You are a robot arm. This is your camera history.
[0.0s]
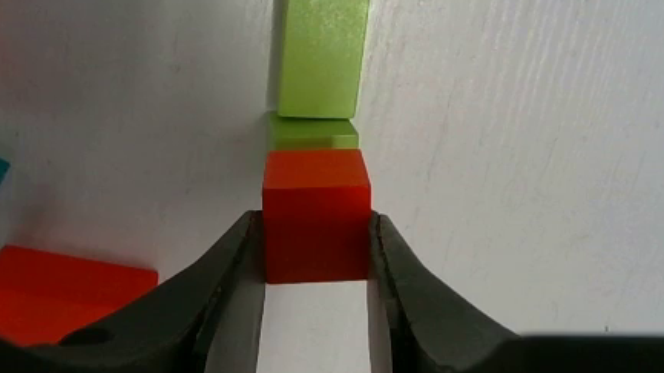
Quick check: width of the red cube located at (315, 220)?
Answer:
1.0 inches.
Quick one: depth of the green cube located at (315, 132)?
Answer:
7.1 inches.
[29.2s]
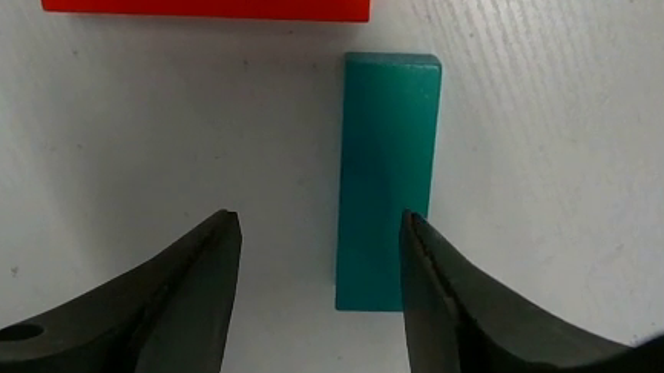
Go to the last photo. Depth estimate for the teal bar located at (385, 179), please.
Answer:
6.5 inches.
